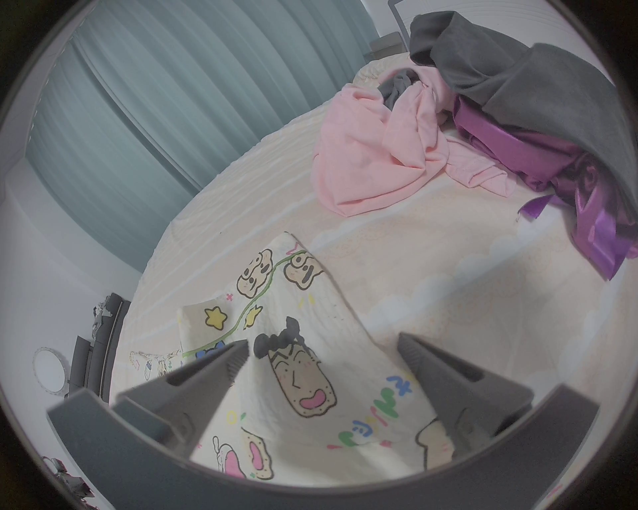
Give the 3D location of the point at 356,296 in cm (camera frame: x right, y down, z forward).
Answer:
(2.4, 2.6, 10.6)

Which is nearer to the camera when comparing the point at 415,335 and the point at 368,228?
the point at 415,335

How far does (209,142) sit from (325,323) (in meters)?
1.387

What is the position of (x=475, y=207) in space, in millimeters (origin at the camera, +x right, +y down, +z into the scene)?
(114, -35, 96)

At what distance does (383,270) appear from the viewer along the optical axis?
10.7 cm

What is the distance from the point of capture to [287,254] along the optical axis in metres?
0.150

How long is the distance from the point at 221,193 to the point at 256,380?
0.567m

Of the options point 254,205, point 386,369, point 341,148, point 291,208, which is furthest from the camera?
point 254,205

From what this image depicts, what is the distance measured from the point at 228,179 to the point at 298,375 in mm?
685

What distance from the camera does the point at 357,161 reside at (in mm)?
145

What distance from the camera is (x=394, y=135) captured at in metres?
0.124

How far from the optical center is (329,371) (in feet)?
0.252

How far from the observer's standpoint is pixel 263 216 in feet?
0.760

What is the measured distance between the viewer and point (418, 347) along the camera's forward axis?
6.5 centimetres

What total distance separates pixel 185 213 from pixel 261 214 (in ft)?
2.685

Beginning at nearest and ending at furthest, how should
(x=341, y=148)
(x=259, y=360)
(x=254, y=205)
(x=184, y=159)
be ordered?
(x=259, y=360)
(x=341, y=148)
(x=254, y=205)
(x=184, y=159)

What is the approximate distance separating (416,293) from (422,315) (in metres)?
0.013

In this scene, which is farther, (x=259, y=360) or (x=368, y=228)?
(x=368, y=228)

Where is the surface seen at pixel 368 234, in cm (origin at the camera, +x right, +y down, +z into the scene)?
(3.9, -1.6, 12.9)

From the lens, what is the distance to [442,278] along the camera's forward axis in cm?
8.6

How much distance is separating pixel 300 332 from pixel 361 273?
0.055 meters

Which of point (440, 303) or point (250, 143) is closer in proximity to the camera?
point (440, 303)

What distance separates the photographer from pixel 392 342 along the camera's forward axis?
0.082 meters
